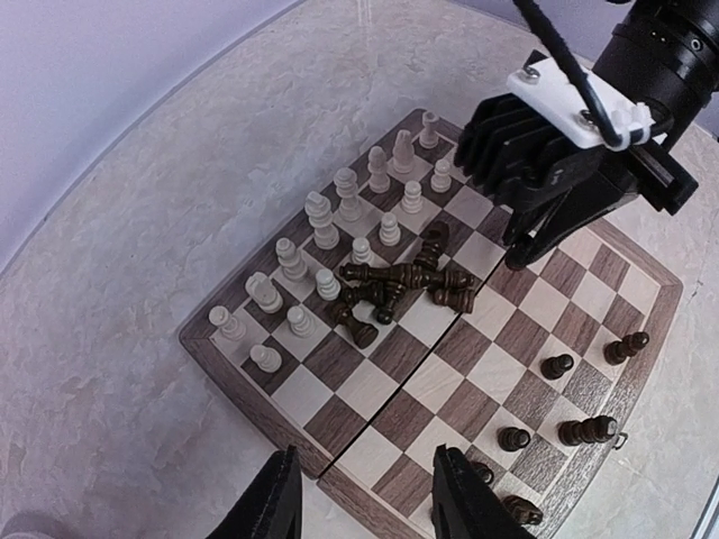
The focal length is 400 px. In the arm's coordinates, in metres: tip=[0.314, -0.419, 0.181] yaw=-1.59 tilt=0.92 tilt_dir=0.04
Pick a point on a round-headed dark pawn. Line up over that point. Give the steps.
Round-headed dark pawn: pixel (512, 438)
Going straight down, the gripper lands at: (382, 460)
Error right in the image ≈ 0.079 m
Error up in the image ≈ 0.007 m
Image right, in the arm's axes = (cos(yaw), sin(yaw)) = (cos(-1.59), sin(-1.59)) = (-0.019, -1.000)
Image up, in the arm's axes = (-sin(yaw), cos(yaw)) = (1.000, -0.019)
Move = error right * image right + error up * image up = 0.079 * (-0.019, -1.000) + 0.007 * (1.000, -0.019) = (0.005, -0.079) m
Target = tip + move = (0.314, -0.419) + (0.005, -0.079) = (0.319, -0.498) m
Length of the move = sqrt(0.005^2 + (-0.079)^2) = 0.079 m
Already lined up (within 0.02 m)? 0.079 >= 0.02, so no
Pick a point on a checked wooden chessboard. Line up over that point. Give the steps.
Checked wooden chessboard: pixel (445, 376)
Going straight down, the gripper lands at: (382, 460)
Error right in the image ≈ 0.041 m
Error up in the image ≈ 0.051 m
Image right, in the arm's axes = (cos(yaw), sin(yaw)) = (cos(-1.59), sin(-1.59)) = (-0.019, -1.000)
Image up, in the arm's axes = (-sin(yaw), cos(yaw)) = (1.000, -0.019)
Move = error right * image right + error up * image up = 0.041 * (-0.019, -1.000) + 0.051 * (1.000, -0.019) = (0.050, -0.042) m
Target = tip + move = (0.314, -0.419) + (0.050, -0.042) = (0.364, -0.461) m
Length of the move = sqrt(0.050^2 + (-0.042)^2) = 0.065 m
Already lined up (within 0.02 m)? 0.065 >= 0.02, so no
